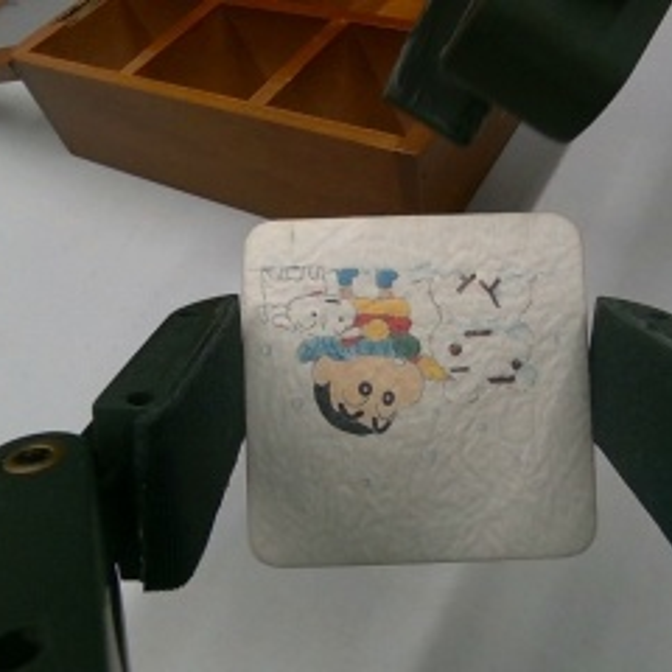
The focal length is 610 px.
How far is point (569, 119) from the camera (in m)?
0.09
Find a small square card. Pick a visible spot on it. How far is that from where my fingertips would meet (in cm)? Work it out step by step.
Where the fingertips would meet: at (430, 376), depth ≈ 11.4 cm
Small square card: at (415, 329), depth ≈ 9.1 cm
Forward = object depth - fingertip depth = 9.1 - 11.4 = -2.3 cm
Right of the fingertips ≈ -0.4 cm
Down from the fingertips ≈ -0.9 cm
Distance = √(forward² + right² + down²) = √((-2.3)² + (-0.4)² + (-0.9)²) = 2.5 cm
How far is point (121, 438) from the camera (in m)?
0.07
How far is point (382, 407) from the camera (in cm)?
8.9
